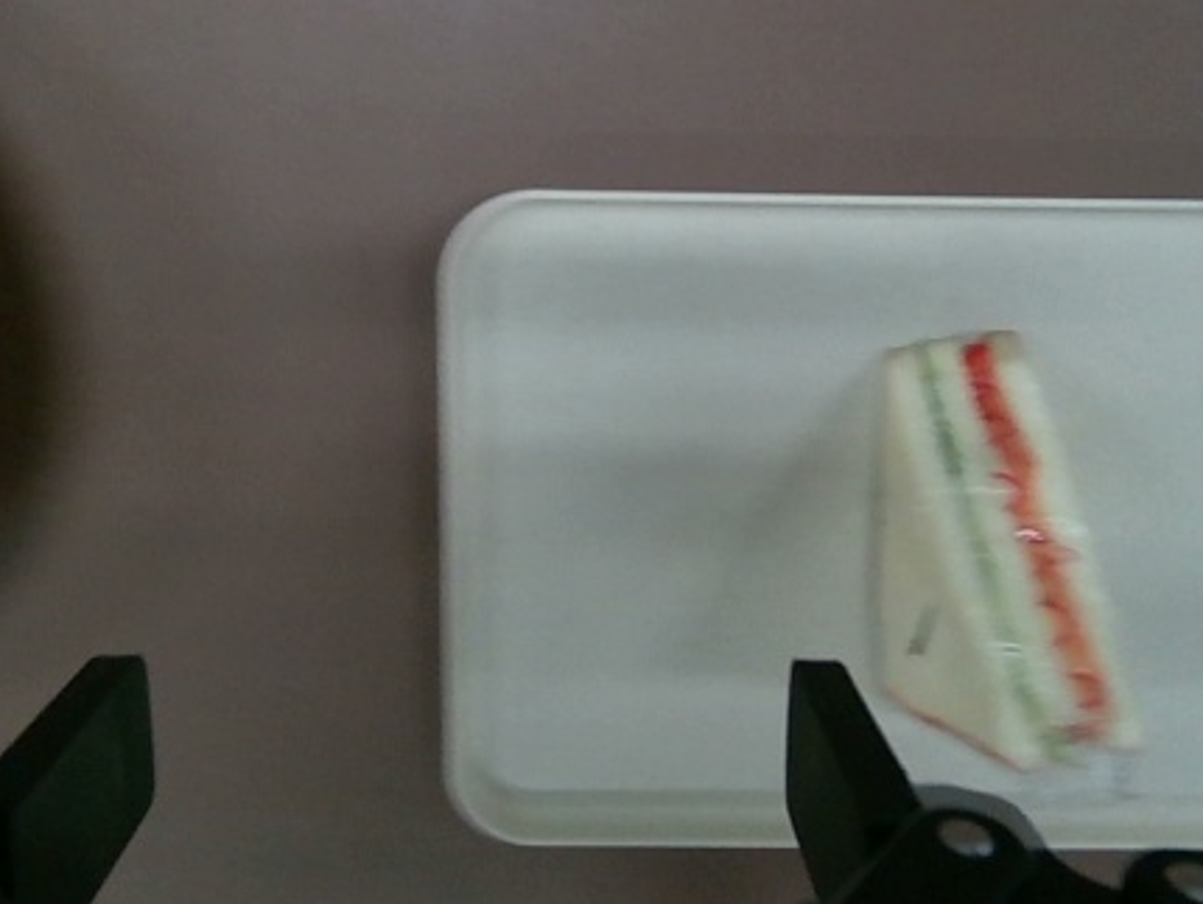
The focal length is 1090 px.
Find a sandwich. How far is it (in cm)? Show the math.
Position in the image: (994, 552)
Edges: (923, 342), (1025, 769)
Size in the image = √((1025 − 923)² + (769 − 342)²) = 439 px
Actual size ≈ 14.8 cm
Distance = focal length × actual size / size in the image = 1090 × 14.8 / 439 = 36.7 cm
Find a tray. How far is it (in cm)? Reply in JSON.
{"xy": [608, 477], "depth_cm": 41.4}
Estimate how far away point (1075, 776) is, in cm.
44.1
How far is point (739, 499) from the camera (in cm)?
41.6
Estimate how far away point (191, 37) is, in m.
0.379
